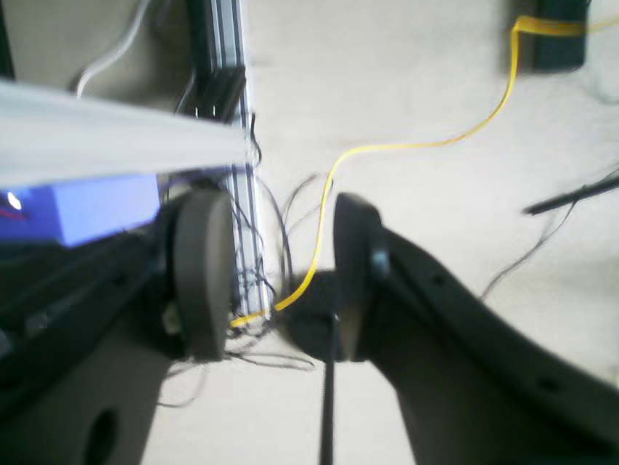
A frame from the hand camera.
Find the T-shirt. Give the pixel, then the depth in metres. I don't see any T-shirt in this image.
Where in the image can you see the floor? (431, 74)
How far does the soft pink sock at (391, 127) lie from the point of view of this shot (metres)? I can't answer that: there isn't a soft pink sock in the photo.
